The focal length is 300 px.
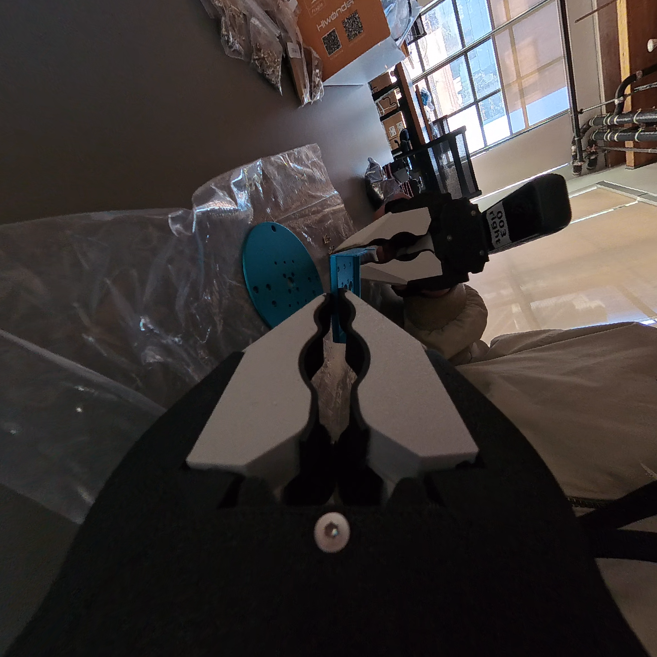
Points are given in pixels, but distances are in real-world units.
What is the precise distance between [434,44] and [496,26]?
913 mm

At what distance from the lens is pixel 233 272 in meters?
0.154

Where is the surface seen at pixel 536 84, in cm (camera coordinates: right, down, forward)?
(338.3, -396.0, 465.9)

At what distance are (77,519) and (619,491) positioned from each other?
0.996 feet

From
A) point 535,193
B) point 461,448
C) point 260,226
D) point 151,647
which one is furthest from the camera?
point 535,193

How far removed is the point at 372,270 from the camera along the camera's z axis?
0.258m

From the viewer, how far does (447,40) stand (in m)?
4.719

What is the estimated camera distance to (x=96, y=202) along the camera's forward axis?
0.106 m

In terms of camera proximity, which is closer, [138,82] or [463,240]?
[138,82]

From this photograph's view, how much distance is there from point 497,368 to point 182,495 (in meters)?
0.333

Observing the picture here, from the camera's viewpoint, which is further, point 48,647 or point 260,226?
point 260,226

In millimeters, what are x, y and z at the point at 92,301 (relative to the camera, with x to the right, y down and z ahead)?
(-73, -9, 97)

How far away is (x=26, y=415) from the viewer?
7.9cm

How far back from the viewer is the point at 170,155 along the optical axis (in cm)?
13.7

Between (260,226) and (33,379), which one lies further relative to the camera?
(260,226)

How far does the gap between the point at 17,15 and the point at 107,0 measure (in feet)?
0.157

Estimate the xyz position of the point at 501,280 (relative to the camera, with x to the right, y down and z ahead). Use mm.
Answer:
(2026, -574, 3409)

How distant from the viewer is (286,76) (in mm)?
264

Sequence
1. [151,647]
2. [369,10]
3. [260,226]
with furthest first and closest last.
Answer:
[369,10] > [260,226] > [151,647]

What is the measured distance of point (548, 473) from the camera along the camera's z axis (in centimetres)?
6.1

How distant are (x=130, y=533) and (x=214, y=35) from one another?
10.14 inches

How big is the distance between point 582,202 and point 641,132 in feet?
2.976

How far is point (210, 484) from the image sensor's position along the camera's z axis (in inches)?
2.43
